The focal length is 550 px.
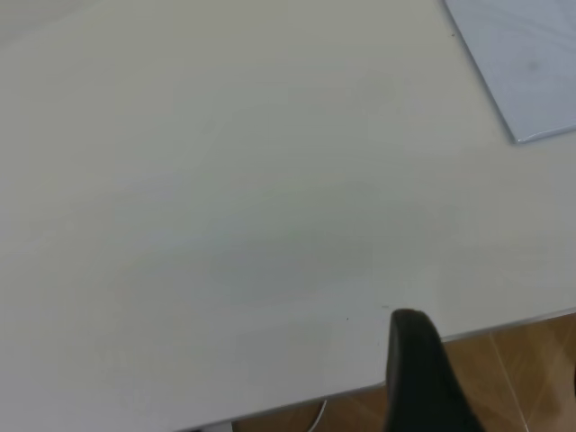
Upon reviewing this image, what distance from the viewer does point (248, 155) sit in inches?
21.70

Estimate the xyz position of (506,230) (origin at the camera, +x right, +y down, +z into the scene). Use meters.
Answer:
(0.190, 0.007, 0.498)

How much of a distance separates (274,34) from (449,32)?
18.9cm

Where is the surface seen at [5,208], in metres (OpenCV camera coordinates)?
(-0.281, -0.014, 0.543)

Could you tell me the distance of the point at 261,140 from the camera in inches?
21.95

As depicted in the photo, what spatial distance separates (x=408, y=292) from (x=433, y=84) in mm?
227

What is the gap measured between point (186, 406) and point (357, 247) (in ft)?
0.65

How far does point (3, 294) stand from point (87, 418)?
14.4 cm

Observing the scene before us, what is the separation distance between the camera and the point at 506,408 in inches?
50.07

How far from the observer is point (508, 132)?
54.0 centimetres

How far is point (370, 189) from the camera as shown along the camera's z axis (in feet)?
1.72

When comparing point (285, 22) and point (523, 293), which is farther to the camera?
point (285, 22)

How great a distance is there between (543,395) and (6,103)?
1229 mm

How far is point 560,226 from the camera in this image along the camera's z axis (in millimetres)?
495

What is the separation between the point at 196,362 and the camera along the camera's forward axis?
1.528ft

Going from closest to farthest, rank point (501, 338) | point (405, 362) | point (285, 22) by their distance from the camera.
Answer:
1. point (405, 362)
2. point (285, 22)
3. point (501, 338)

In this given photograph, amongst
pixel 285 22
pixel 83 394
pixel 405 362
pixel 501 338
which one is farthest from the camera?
pixel 501 338

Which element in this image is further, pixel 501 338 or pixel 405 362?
pixel 501 338

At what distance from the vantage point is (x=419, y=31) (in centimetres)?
60.2

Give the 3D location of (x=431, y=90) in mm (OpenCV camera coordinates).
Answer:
(141, -136, 568)

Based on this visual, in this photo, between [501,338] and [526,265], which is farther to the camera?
[501,338]

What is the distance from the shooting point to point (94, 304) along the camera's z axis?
0.49 metres

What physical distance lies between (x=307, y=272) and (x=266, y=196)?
87mm
